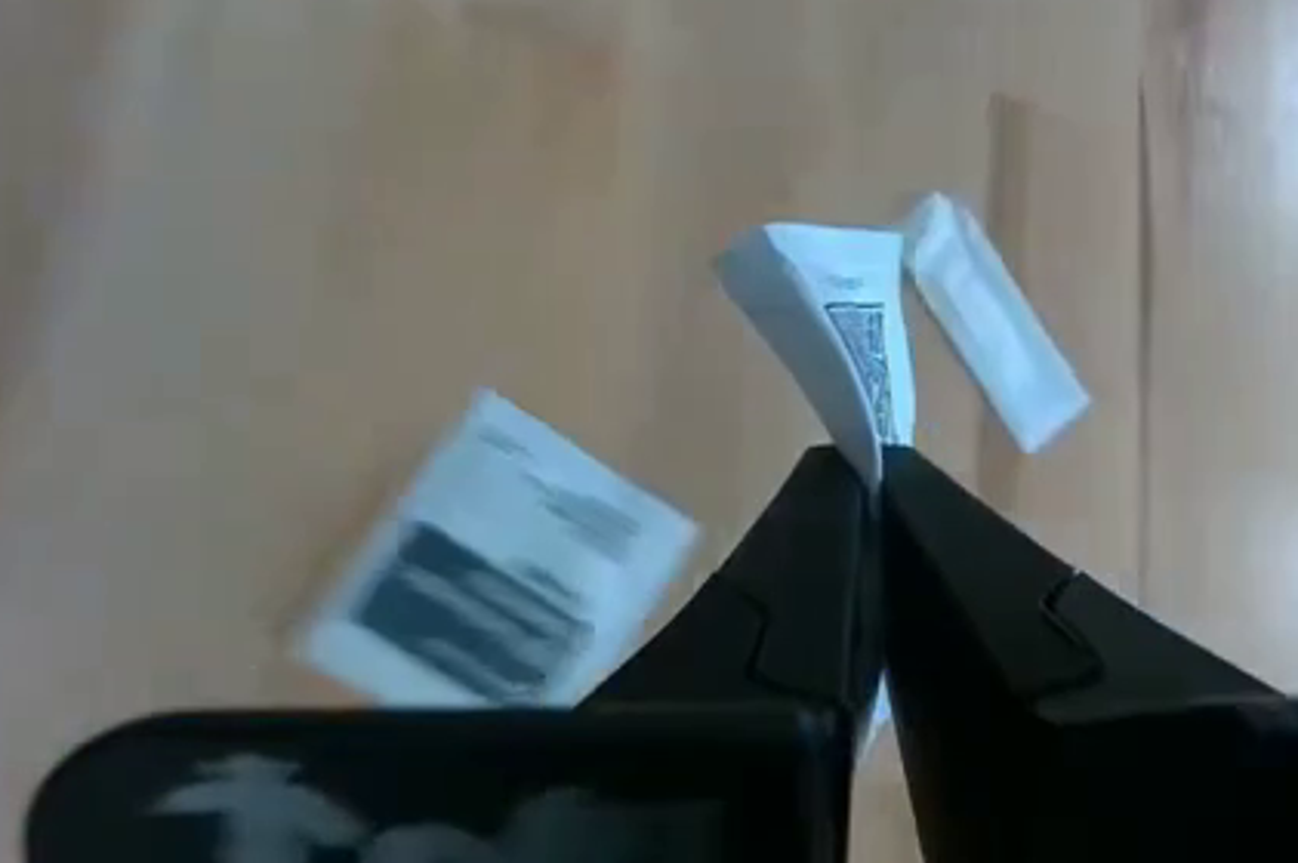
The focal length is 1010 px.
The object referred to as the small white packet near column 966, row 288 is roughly six centimetres long.
